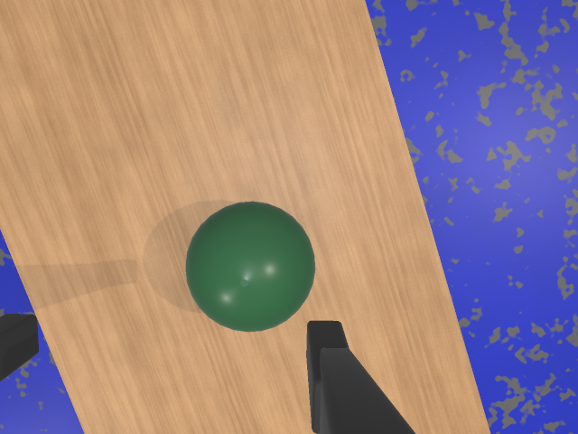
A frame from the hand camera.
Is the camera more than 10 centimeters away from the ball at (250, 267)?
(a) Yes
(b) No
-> (a) Yes
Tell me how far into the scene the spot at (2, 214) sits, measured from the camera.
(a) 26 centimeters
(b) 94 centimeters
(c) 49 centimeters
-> (a) 26 centimeters
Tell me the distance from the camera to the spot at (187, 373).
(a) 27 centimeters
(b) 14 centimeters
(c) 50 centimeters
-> (a) 27 centimeters
